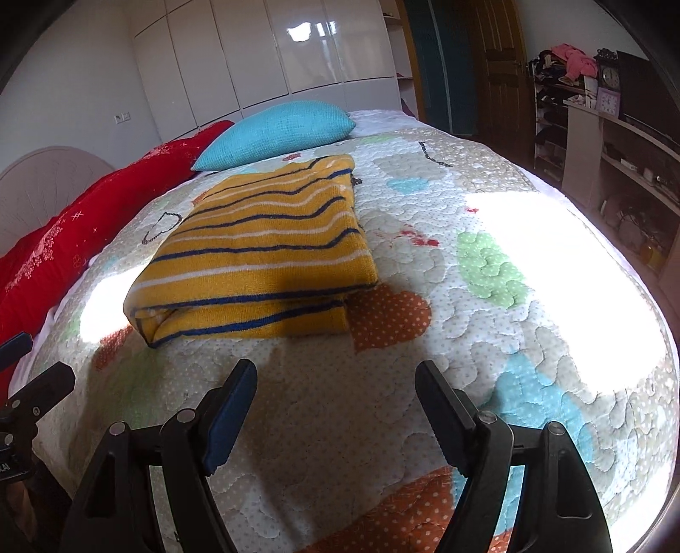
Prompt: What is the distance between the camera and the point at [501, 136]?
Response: 189.7 cm.

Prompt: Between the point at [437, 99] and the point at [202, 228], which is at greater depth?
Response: The point at [437, 99].

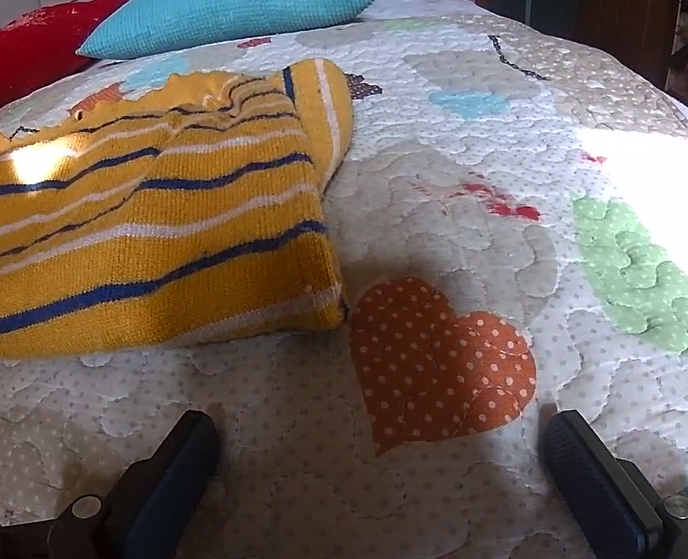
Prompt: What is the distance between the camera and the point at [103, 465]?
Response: 10.4 cm.

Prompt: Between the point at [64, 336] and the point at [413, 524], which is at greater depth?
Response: The point at [64, 336].

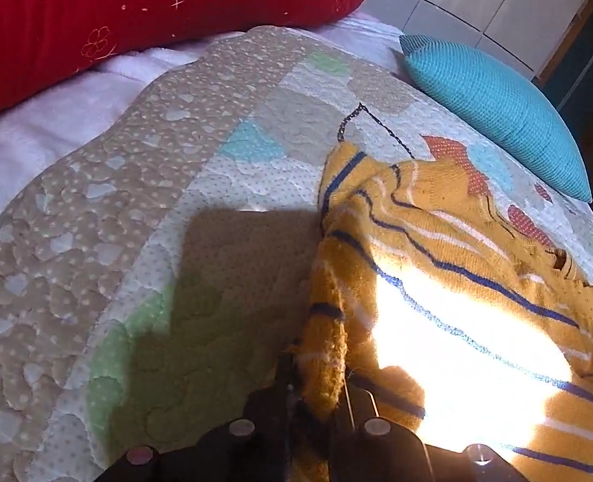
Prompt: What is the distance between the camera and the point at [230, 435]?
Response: 6.8 cm.

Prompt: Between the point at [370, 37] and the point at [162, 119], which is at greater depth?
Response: The point at [370, 37].

